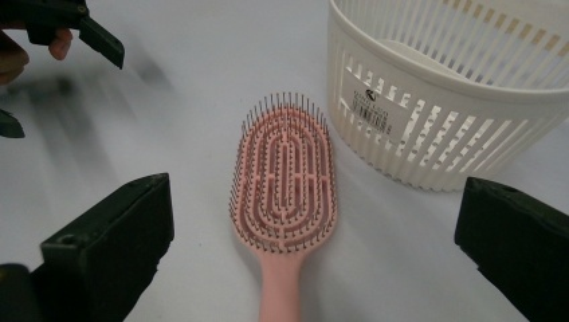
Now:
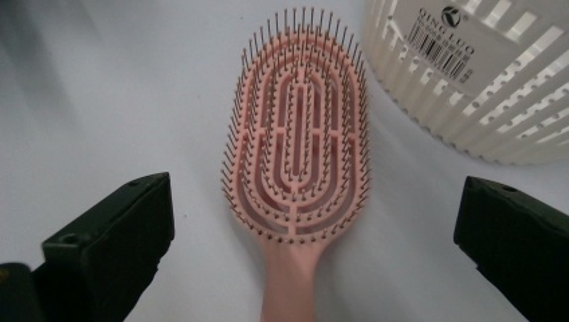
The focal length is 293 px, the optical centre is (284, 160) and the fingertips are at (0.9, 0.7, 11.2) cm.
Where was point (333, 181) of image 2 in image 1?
[311, 209]
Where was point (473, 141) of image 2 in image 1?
[409, 175]
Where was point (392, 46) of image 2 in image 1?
[345, 114]
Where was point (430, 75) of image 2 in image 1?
[369, 132]
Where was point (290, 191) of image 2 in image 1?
[279, 217]
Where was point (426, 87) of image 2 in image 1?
[370, 140]
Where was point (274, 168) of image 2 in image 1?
[267, 202]
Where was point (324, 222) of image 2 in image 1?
[305, 237]
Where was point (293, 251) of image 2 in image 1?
[282, 258]
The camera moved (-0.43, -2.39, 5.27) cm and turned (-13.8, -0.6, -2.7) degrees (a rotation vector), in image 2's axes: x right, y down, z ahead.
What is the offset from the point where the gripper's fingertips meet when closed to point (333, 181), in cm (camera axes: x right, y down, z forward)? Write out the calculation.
In image 1: (311, 209)
Lens distortion: small
With the camera's turn undone = (311, 209) rotated by (13.8, 0.6, 2.7) degrees = (313, 139)
Shift in y = 139 - 181 = -42 px
Pixels from centre = 139 - 160 = -21 px
Depth = (focal length * move down - pixels from centre * move ahead) / shift = (293 * (-2.39) - (-21) * 5.27) / (-42) = (-700.27 - (-110.67)) / (-42) = -589.6 / (-42) = 14.0 cm
Right of the camera = (x - centre x) * depth / focal length = (333 - 284) * 14.0 / 293 = 2.3 cm
Down from the camera = (y - centre y) * depth / focal length = (181 - 160) * 14.0 / 293 = 1.0 cm
Offset = (right, down, depth) - fingertips = (2.3, 1.0, 14.0) - (0.9, 0.7, 11.2) = (1.4, 0.3, 2.8) cm
Between the fingers? no
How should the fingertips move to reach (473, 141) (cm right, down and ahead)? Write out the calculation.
In image 1: (409, 175)
Lens distortion: small
With the camera's turn undone = (409, 175) rotated by (13.8, 0.6, 2.7) degrees = (415, 110)
Shift in x = 415 - 473 = -58 px
Pixels from centre = 415 - 284 = 131 px
Depth = (focal length * move right - pixels from centre * move ahead) / shift = (293 * (-0.43) - 131 * 5.27) / (-58) = (-125.99 - 690.37) / (-58) = -816.36 / (-58) = 14.1 cm
Right of the camera = (x - centre x) * depth / focal length = (473 - 284) * 14.1 / 293 = 9.1 cm
Down from the camera = (y - centre y) * depth / focal length = (141 - 160) * 14.1 / 293 = -0.9 cm
Offset = (right, down, depth) - fingertips = (9.1, -0.9, 14.1) - (0.9, 0.7, 11.2) = (8.2, -1.6, 2.9) cm
Between the fingers? no
